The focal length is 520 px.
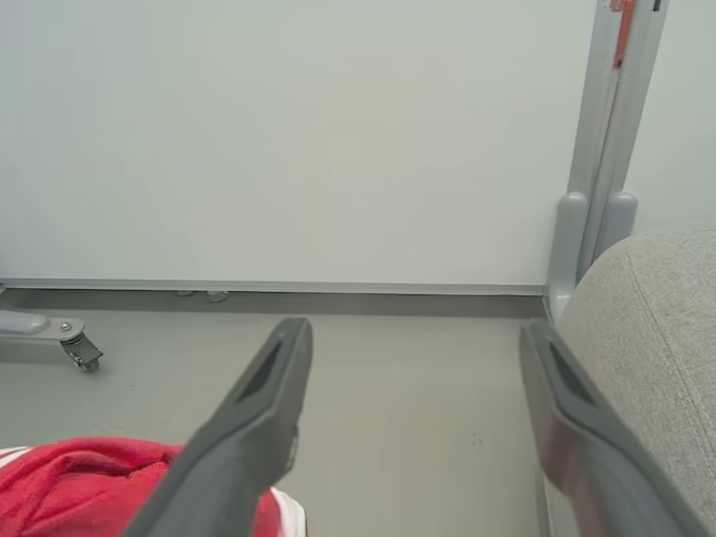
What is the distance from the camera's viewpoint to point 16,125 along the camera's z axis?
0.77 m

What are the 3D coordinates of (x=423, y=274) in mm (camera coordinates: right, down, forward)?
(104, 11, 813)

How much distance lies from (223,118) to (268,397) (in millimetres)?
693

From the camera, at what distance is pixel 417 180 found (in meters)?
0.73

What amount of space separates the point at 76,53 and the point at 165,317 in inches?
17.07

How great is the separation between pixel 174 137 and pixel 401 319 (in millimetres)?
442

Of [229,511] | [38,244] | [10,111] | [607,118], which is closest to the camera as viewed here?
[229,511]

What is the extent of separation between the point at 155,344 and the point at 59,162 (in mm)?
309

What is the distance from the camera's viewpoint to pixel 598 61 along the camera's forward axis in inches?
24.46

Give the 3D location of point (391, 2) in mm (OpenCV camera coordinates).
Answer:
(41, -314, 621)

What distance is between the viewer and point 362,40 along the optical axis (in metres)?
0.65

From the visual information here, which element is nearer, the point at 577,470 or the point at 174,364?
the point at 577,470

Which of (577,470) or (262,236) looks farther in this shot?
(262,236)

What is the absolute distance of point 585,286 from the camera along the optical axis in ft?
1.44

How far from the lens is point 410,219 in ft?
2.51

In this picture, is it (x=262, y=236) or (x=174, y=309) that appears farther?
(x=174, y=309)

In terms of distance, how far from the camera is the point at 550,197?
2.354 feet

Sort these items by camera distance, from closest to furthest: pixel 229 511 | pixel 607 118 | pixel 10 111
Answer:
pixel 229 511
pixel 607 118
pixel 10 111

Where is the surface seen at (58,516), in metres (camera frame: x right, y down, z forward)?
(-0.134, 0.112, 0.234)

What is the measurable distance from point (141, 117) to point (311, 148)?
236 millimetres

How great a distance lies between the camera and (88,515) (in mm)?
237

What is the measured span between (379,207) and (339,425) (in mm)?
314

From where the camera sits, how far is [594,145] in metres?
0.67
